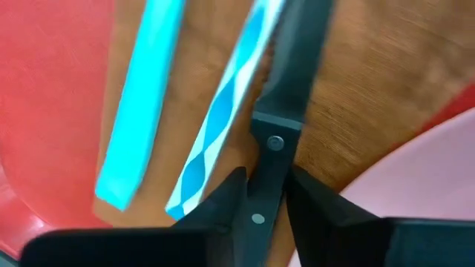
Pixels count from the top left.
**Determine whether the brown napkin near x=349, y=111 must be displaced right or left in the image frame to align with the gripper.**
Left

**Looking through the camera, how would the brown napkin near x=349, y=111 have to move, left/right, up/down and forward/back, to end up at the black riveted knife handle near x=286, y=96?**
Left 2.1 cm, up 0.6 cm, forward 0.4 cm

